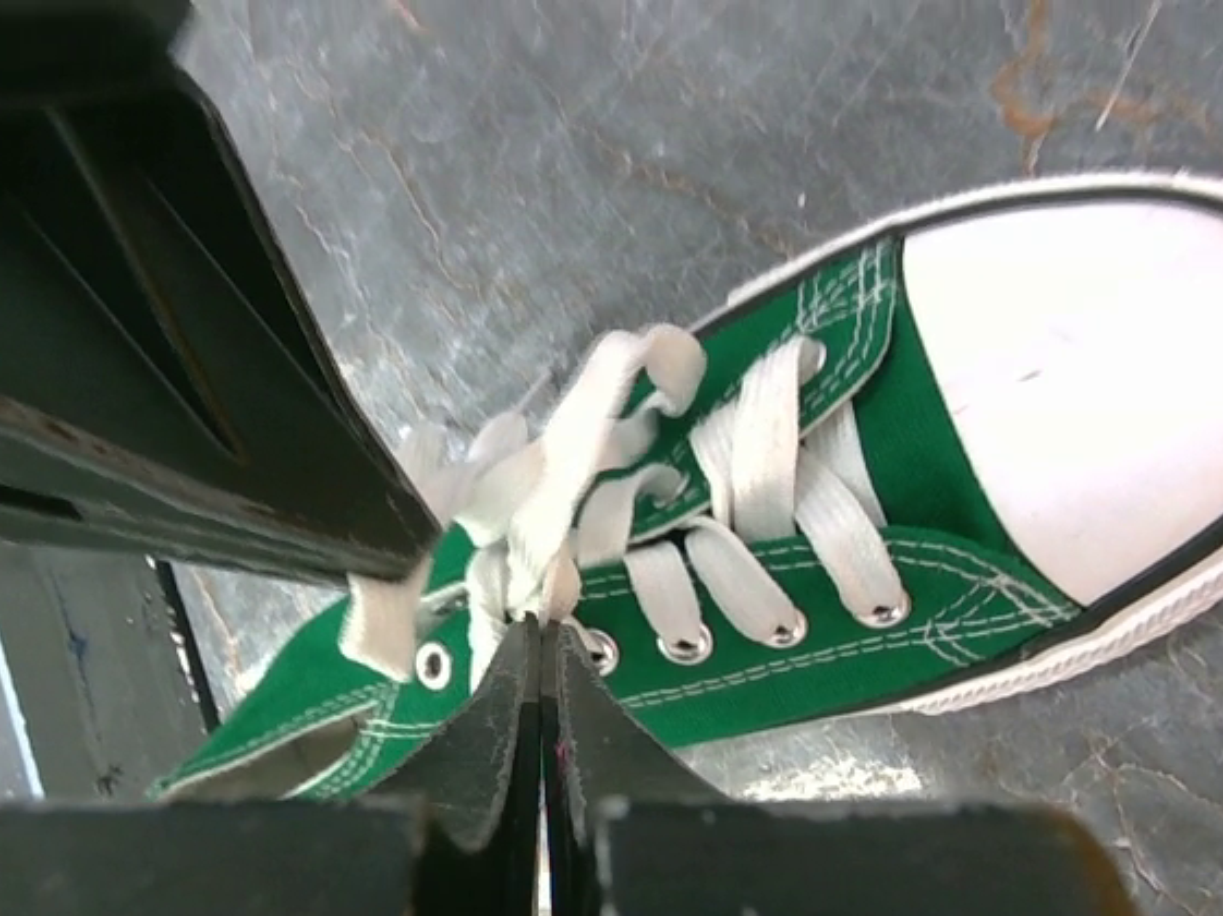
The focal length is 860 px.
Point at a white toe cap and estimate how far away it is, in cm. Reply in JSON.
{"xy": [1091, 328], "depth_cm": 13.1}
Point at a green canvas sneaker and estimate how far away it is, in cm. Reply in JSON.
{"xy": [945, 467], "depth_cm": 13.9}
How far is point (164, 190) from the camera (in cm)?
12.6
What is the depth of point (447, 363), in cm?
24.7
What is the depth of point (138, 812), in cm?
3.4
